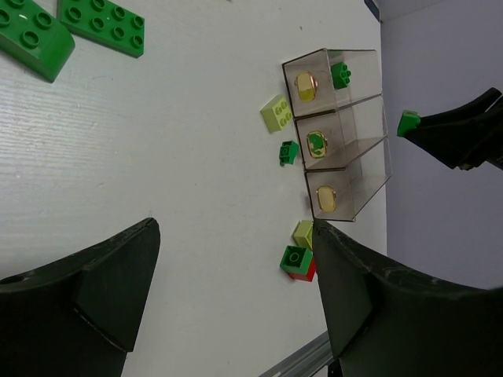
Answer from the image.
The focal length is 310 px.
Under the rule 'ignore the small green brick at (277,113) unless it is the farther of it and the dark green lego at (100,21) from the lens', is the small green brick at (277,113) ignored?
no
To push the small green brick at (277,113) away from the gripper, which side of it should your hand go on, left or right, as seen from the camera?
left
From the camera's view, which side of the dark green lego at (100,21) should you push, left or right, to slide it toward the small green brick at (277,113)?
left
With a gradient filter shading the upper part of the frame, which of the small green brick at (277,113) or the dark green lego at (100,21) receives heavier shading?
the dark green lego
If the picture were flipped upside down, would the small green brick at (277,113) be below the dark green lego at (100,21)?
no
